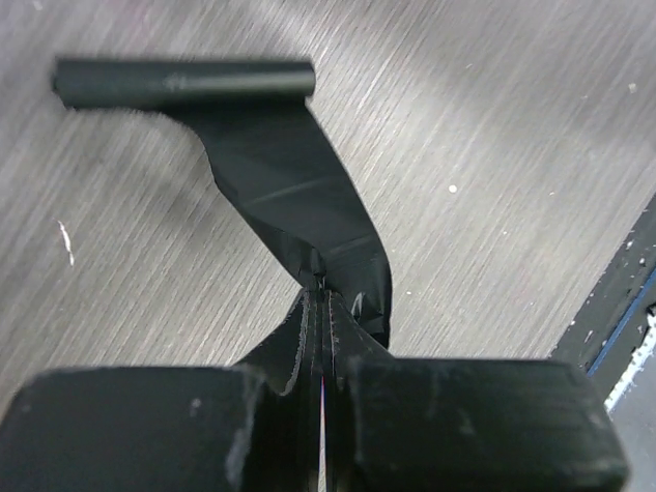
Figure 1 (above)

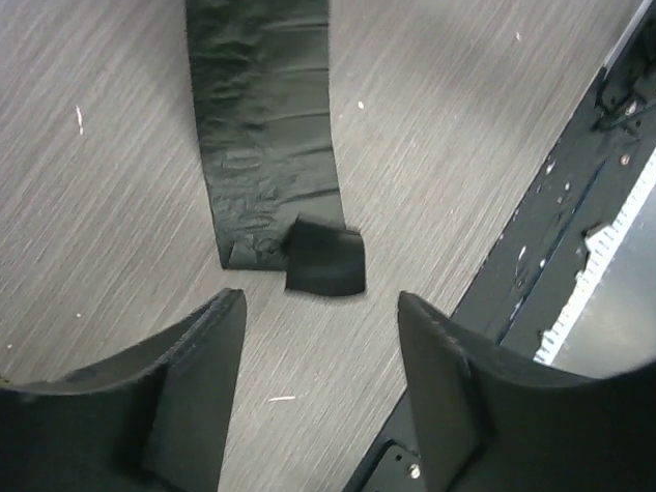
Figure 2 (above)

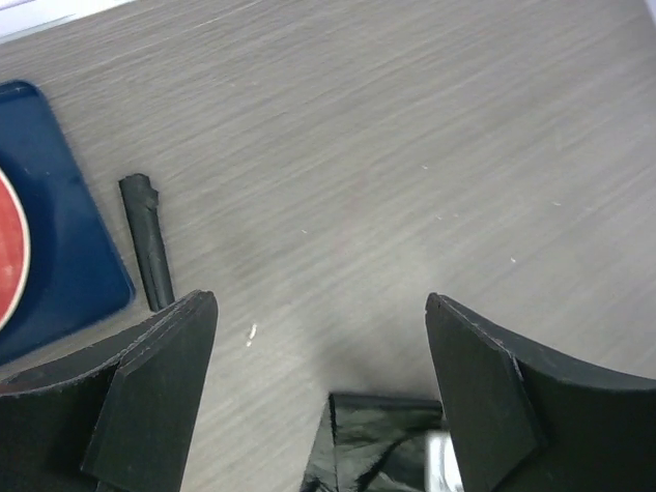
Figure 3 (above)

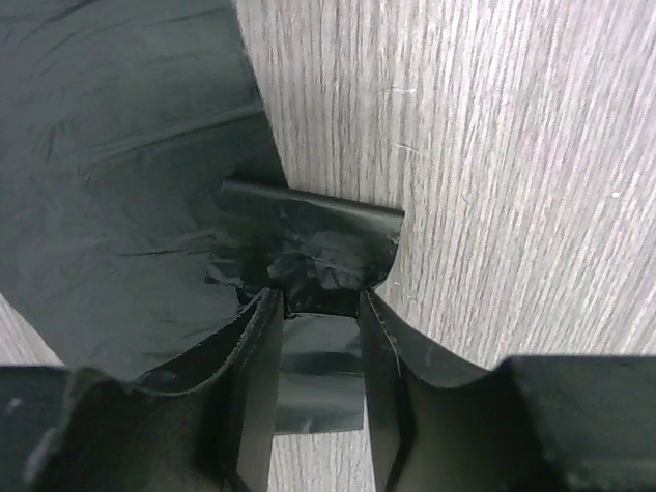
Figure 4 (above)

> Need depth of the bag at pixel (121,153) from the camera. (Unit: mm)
122 mm.
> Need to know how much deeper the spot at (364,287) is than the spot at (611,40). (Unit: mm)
35 mm.
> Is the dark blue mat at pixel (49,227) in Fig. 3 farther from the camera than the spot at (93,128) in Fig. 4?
Yes.
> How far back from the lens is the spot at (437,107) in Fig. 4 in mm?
115 mm.
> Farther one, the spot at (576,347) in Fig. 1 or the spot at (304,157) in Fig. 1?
The spot at (576,347) in Fig. 1.
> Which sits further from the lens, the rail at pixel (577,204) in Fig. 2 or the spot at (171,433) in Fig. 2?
The rail at pixel (577,204) in Fig. 2.
